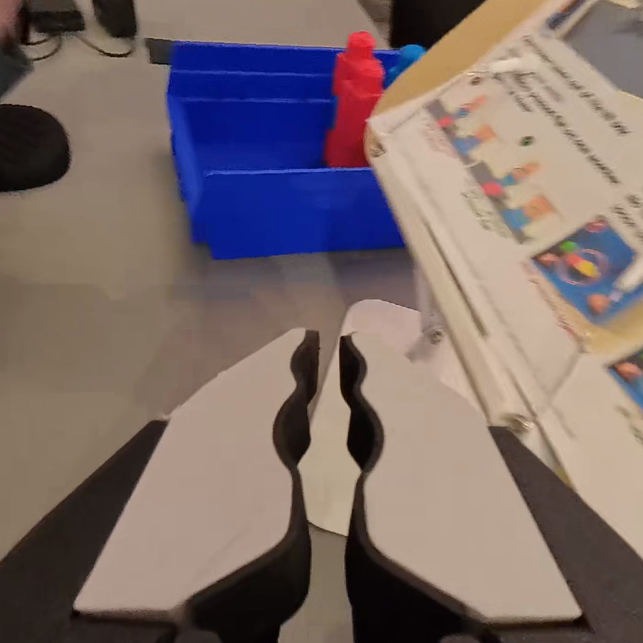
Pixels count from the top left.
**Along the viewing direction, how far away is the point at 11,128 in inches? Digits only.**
21.2

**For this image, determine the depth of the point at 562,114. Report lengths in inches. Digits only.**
10.6

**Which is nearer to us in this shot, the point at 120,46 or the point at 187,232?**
point at 187,232

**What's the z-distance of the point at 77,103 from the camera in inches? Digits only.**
24.4

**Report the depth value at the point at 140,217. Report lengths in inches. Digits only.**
20.1

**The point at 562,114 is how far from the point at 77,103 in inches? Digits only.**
21.8

